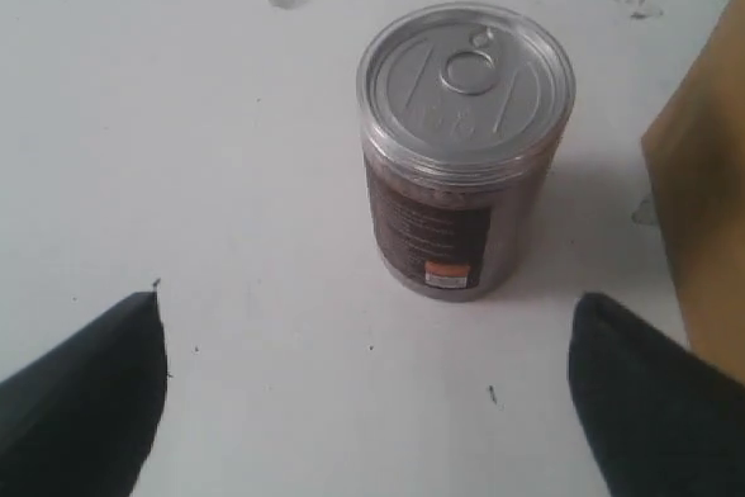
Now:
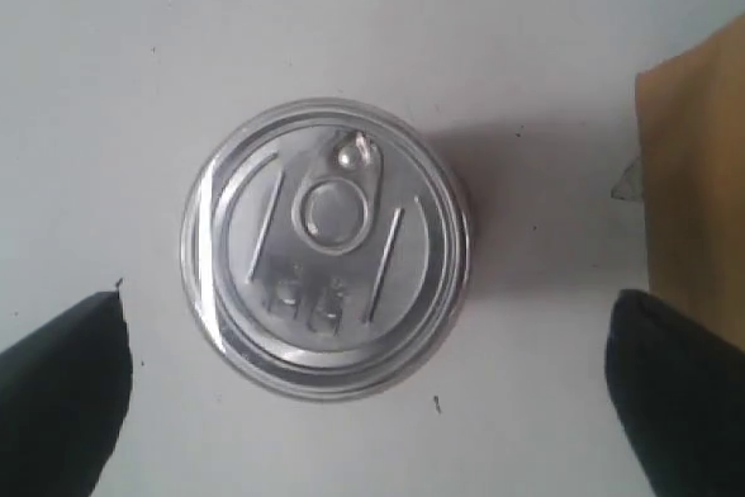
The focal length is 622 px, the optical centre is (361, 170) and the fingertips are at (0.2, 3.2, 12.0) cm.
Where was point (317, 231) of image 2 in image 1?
[456, 81]
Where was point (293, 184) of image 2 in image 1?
[438, 54]
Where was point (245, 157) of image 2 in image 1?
[396, 45]
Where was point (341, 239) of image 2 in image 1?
[474, 86]
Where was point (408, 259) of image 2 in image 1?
[524, 96]
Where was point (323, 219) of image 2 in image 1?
[460, 75]
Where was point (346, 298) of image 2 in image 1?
[477, 119]
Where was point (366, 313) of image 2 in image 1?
[494, 127]
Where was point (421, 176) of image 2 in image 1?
[533, 51]
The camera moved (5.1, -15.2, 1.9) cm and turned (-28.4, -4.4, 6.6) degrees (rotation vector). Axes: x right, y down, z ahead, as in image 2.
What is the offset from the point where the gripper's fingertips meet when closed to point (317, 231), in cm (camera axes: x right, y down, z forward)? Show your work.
Match in image 1: (456, 81)
Lens distortion: small
With the camera's turn undone = (456, 81) rotated by (28.4, 4.4, -6.6) degrees = (501, -313)
Disparity in y = -313 - 231 = -544 px
Pixels from centre = -313 - 170 = -483 px
Depth = (focal length × move down - pixels from centre × move ahead) / disparity = (622 × (-15.2) - (-483) × 1.9) / (-544) = (-9454.4 - (-917.7)) / (-544) = -8536.7 / (-544) = 15.7 cm
Right of the camera = (x - centre x) × depth / focal length = (317 - 361) × 15.7 / 622 = -1.1 cm
Down from the camera = (y - centre y) × depth / focal length = (231 - 170) × 15.7 / 622 = 1.5 cm
Offset = (right, down, depth) - fingertips = (-1.1, 1.5, 15.7) - (0.2, 3.2, 12.0) = (-1.3, -1.7, 3.7) cm
Between the fingers? no
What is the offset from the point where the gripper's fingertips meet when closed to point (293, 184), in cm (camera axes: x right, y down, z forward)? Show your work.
Match in image 1: (438, 54)
Lens distortion: small
With the camera's turn undone = (438, 54) rotated by (28.4, 4.4, -6.6) degrees = (476, -353)
Disparity in y = -353 - 184 = -537 px
Pixels from centre = -353 - 170 = -523 px
Depth = (focal length × move down - pixels from centre × move ahead) / disparity = (622 × (-15.2) - (-523) × 1.9) / (-537) = (-9454.4 - (-993.7)) / (-537) = -8460.7 / (-537) = 15.8 cm
Right of the camera = (x - centre x) × depth / focal length = (293 - 361) × 15.8 / 622 = -1.7 cm
Down from the camera = (y - centre y) × depth / focal length = (184 - 170) × 15.8 / 622 = 0.4 cm
Offset = (right, down, depth) - fingertips = (-1.7, 0.4, 15.8) - (0.2, 3.2, 12.0) = (-1.9, -2.8, 3.8) cm
Between the fingers? no
